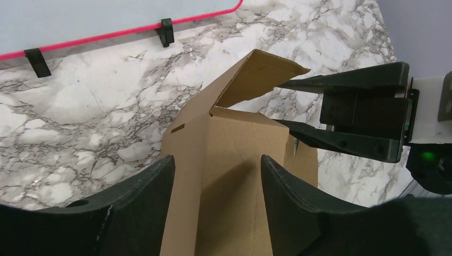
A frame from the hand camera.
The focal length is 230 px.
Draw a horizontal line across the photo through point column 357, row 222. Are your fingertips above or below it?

Above

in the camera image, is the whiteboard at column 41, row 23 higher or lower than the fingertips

Higher

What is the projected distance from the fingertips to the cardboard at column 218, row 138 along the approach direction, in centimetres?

1.0

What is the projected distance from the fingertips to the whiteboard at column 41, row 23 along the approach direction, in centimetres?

15.0

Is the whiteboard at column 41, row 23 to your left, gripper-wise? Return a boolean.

True

